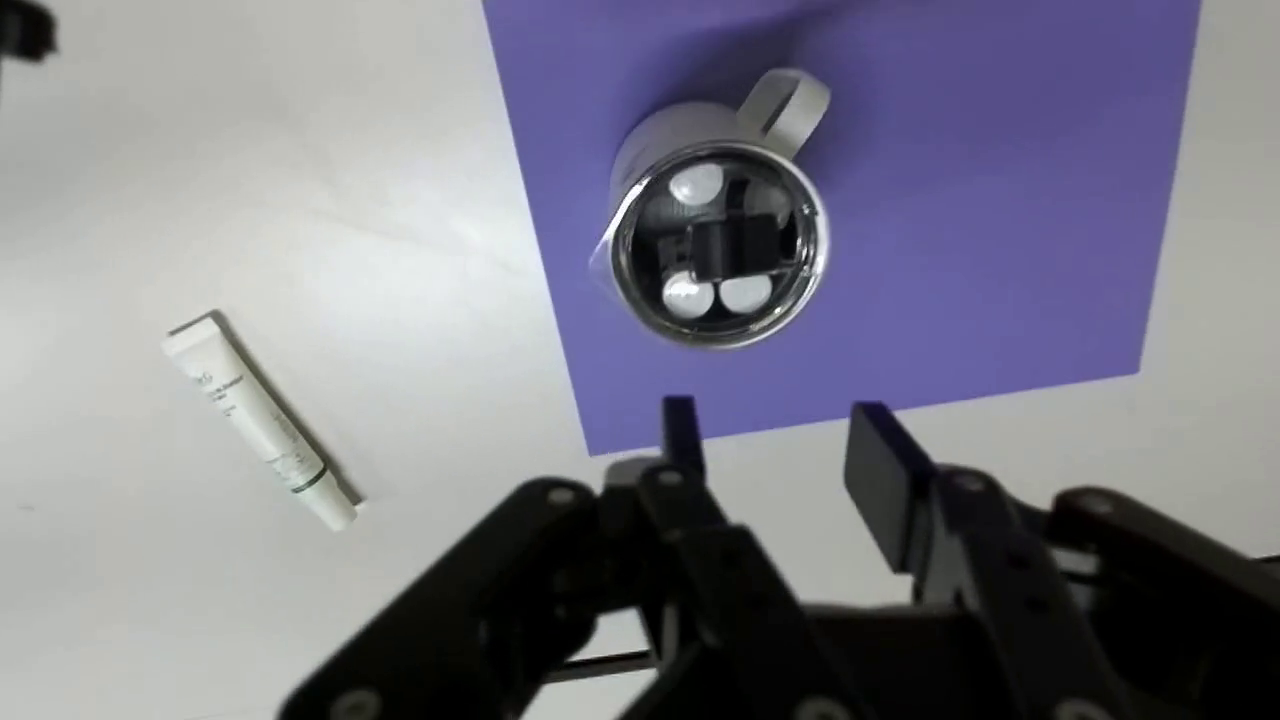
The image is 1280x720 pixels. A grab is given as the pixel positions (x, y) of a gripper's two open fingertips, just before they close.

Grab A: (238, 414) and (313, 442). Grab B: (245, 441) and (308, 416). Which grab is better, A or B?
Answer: B

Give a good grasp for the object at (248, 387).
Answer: [[249, 457], [305, 392]]

